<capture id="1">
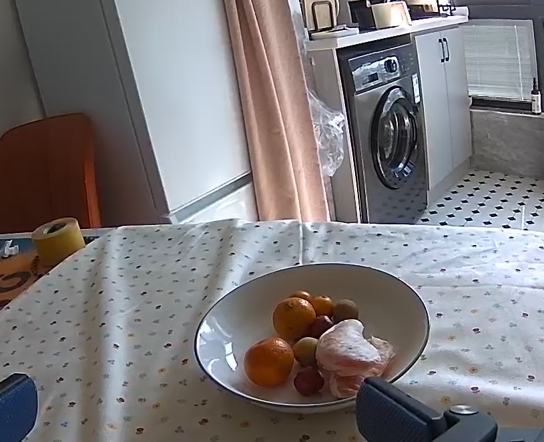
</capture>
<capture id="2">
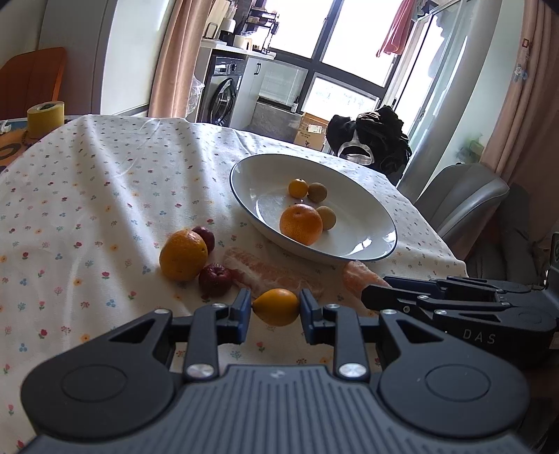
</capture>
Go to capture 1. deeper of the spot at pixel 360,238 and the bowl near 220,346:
spot at pixel 360,238
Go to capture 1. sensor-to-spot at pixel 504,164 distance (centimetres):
270
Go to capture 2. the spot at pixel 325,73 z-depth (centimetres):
232
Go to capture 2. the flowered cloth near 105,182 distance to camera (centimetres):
24
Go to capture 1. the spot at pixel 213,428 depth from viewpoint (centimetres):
38
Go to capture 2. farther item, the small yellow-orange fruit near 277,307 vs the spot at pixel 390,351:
small yellow-orange fruit near 277,307
